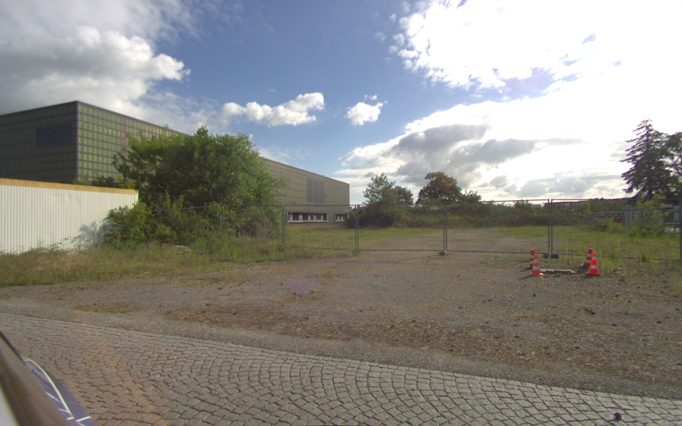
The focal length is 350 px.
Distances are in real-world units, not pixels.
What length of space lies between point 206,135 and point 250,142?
2486 mm

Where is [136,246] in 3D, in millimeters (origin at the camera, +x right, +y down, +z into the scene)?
(-7661, 1311, 13634)

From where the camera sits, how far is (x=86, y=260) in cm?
1053

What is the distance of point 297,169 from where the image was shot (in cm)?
6211

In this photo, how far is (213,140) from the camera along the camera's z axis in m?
20.2

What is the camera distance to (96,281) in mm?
8558

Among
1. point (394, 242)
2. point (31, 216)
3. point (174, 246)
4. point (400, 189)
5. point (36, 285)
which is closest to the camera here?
point (36, 285)

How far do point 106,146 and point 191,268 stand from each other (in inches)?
950

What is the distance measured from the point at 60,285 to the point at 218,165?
1260 cm

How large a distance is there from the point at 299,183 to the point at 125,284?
5518 cm

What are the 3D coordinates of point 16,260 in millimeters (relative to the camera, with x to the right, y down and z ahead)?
(-8810, 1300, 9774)

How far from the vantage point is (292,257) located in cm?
1302

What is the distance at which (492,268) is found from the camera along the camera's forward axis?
31.8ft

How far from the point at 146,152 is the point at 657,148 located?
3925 inches

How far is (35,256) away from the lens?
33.8 feet

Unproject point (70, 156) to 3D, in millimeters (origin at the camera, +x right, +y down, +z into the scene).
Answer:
(-20345, -4125, 27220)

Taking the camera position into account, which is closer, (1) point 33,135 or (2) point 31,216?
(2) point 31,216

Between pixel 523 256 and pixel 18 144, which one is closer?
pixel 523 256

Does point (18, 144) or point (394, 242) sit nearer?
point (394, 242)

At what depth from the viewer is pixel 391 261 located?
11812 millimetres

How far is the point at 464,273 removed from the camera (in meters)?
9.04

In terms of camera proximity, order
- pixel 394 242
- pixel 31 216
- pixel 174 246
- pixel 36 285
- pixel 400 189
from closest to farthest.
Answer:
pixel 36 285 → pixel 31 216 → pixel 174 246 → pixel 394 242 → pixel 400 189

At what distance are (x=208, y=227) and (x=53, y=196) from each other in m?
7.13
